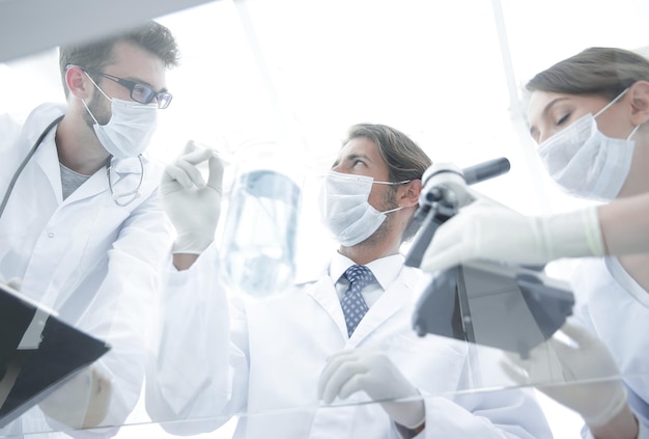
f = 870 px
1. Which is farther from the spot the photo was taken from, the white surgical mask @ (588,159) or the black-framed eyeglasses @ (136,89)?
Comparing the white surgical mask @ (588,159) with the black-framed eyeglasses @ (136,89), the object at greater depth is the black-framed eyeglasses.
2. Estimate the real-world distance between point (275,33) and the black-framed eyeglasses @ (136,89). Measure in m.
The direct distance between point (275,33) and the black-framed eyeglasses @ (136,89) works out to 0.237 m.
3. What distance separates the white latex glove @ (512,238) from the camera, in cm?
The estimated depth of the white latex glove @ (512,238) from the camera is 106.5 cm.
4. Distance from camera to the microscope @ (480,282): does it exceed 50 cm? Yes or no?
yes
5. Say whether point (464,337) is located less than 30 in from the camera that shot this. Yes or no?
no
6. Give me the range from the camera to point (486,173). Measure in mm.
Relative to the camera, point (486,173) sits at a depth of 1175 mm.
